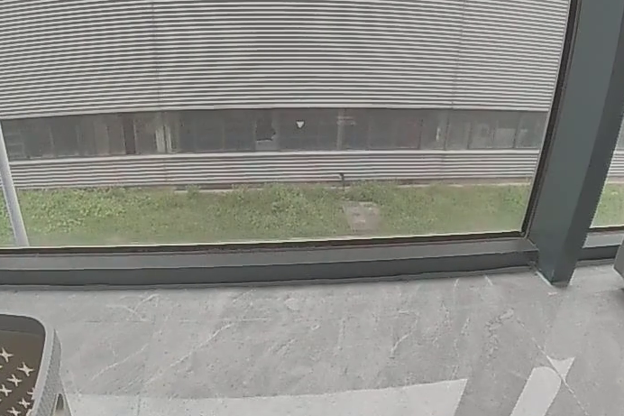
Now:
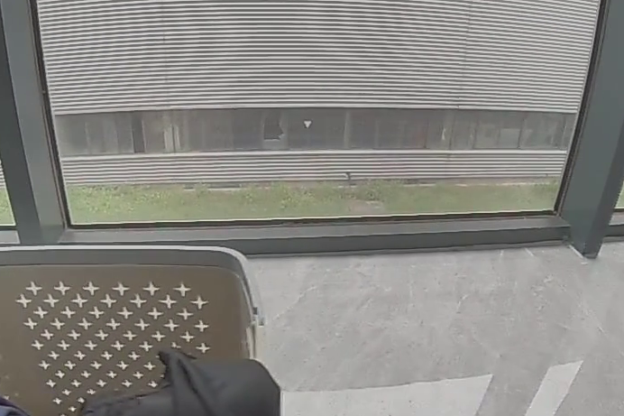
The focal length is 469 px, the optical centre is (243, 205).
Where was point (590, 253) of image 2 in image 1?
[560, 281]
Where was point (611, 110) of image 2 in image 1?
[584, 119]
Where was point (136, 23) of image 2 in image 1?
[36, 36]
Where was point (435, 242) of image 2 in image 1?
[379, 270]
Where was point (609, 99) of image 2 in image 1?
[581, 107]
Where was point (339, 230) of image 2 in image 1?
[269, 258]
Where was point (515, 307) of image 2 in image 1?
[461, 350]
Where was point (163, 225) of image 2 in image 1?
[81, 251]
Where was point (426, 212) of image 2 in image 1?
[371, 236]
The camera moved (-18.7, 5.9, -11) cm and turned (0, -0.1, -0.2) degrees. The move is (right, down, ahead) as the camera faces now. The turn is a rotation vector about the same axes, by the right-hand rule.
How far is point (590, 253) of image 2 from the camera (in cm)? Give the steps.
Same point in image 1: (560, 281)
Lens distortion: too large to triangulate
Estimated depth ≈ 115.3 cm
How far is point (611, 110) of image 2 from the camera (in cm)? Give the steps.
Same point in image 1: (584, 119)
Lens distortion: too large to triangulate
Estimated depth ≈ 102.1 cm
